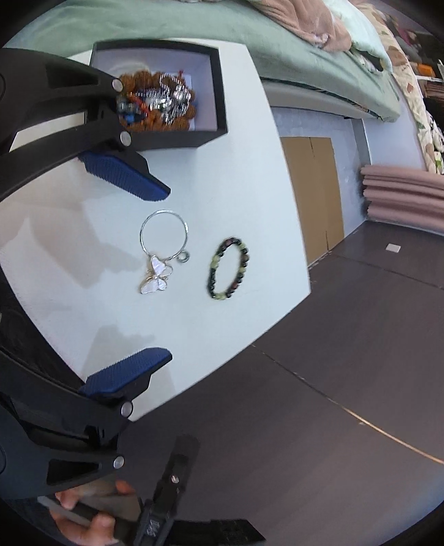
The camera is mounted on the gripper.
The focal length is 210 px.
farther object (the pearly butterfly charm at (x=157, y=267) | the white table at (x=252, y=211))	the white table
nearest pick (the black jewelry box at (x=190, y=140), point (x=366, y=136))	the black jewelry box at (x=190, y=140)
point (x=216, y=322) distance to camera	266 millimeters
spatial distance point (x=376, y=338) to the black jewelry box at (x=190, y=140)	789 millimeters
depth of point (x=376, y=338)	577 millimeters
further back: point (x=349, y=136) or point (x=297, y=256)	point (x=349, y=136)
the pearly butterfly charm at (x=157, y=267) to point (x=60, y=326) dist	124 millimeters
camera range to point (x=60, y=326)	159 millimeters
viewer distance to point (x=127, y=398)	67 millimeters
